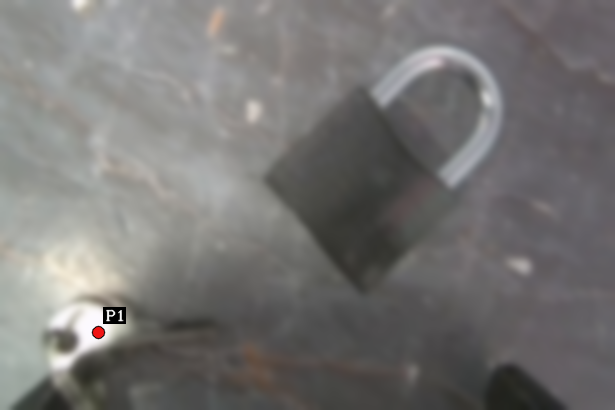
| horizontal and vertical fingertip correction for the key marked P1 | left: 4.4cm / up: 0.8cm |
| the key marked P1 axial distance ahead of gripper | 1.1cm |
